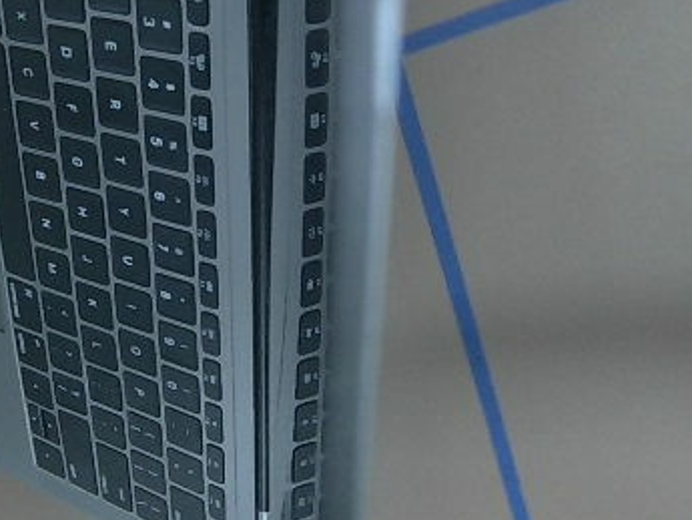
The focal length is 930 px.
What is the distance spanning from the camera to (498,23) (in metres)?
0.46

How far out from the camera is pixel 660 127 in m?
0.49

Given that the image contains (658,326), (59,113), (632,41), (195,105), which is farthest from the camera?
(658,326)

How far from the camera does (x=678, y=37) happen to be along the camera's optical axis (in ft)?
1.54

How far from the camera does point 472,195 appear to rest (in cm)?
49.7

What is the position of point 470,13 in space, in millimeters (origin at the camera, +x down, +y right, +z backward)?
(-118, 59, -451)

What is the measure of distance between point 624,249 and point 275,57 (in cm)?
30.8

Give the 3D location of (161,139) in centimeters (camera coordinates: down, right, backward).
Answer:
(-3.9, -5.9, -29.4)

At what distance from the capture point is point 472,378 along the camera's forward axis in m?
0.55

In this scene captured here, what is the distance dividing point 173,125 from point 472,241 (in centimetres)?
25.2

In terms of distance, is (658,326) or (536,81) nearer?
(536,81)

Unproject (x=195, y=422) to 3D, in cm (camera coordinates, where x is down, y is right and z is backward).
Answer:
(6.0, -5.6, -34.4)

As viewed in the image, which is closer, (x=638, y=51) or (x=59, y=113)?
(x=59, y=113)

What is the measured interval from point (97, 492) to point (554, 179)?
0.28 m

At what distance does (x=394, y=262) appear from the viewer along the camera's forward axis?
19.86 inches

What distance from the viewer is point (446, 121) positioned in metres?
0.48

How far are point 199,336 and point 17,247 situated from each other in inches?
3.65

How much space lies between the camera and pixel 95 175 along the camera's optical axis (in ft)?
1.04

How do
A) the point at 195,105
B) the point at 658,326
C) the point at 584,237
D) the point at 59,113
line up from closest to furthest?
the point at 195,105 → the point at 59,113 → the point at 584,237 → the point at 658,326

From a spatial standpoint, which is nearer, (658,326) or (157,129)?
(157,129)

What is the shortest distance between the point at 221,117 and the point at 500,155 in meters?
0.24

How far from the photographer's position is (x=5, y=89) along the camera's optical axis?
32.2 cm

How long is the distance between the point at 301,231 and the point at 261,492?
0.358ft
